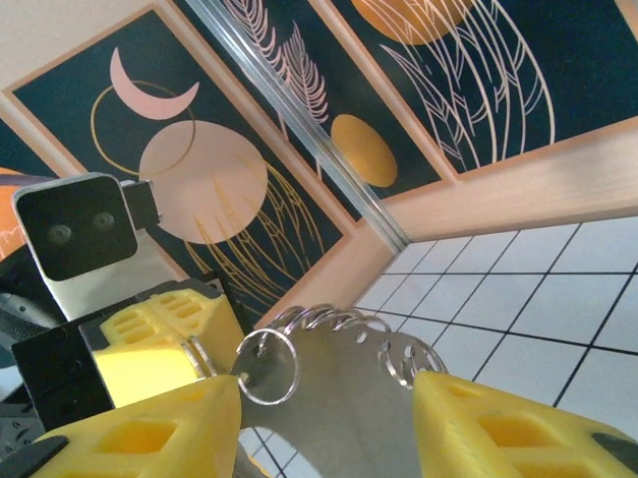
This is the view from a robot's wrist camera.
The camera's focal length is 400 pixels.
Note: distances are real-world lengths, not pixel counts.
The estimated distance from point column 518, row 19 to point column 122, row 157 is 0.68 metres.
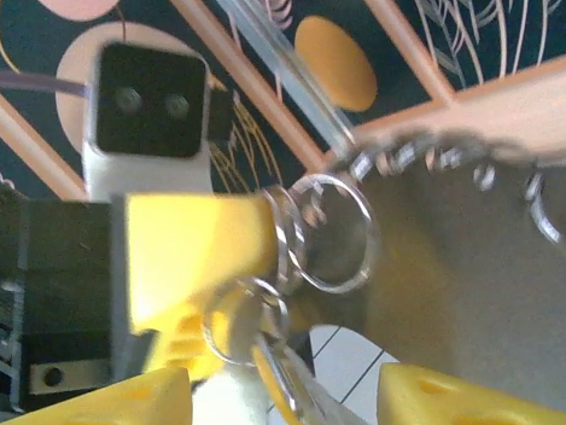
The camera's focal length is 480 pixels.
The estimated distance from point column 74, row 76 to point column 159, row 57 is 0.64 metres.
